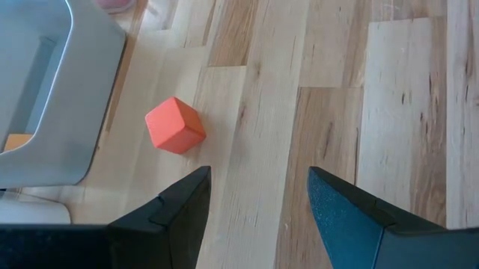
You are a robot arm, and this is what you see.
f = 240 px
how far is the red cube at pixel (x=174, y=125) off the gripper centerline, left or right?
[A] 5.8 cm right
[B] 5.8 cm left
B
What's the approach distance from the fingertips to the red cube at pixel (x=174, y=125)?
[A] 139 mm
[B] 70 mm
B
